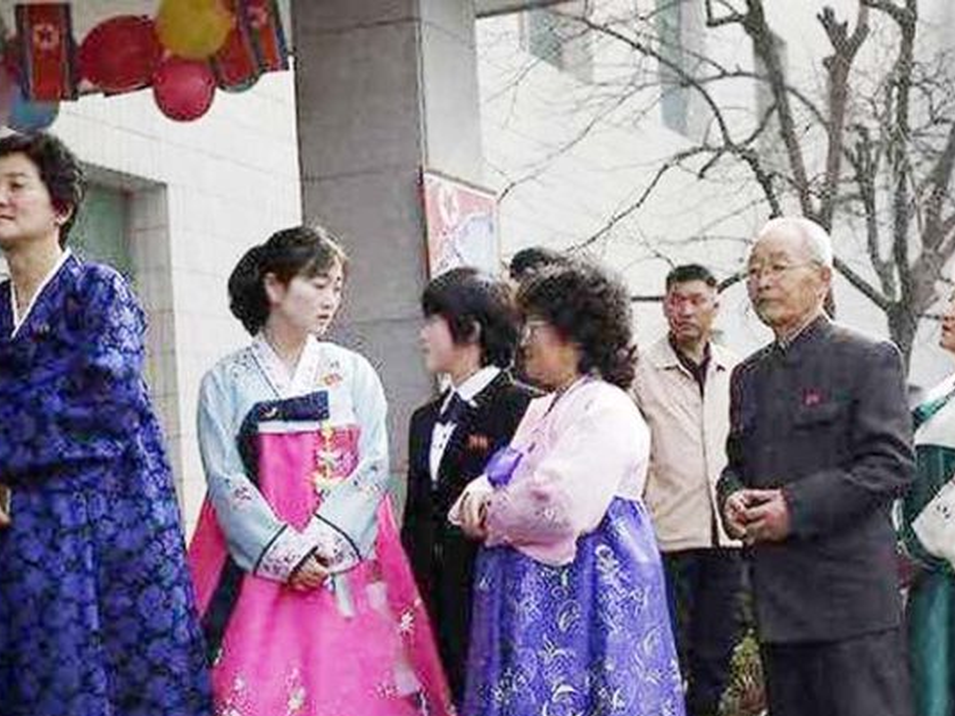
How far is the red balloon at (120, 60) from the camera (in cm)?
639.8
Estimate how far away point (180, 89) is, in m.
6.422
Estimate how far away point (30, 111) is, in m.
6.418
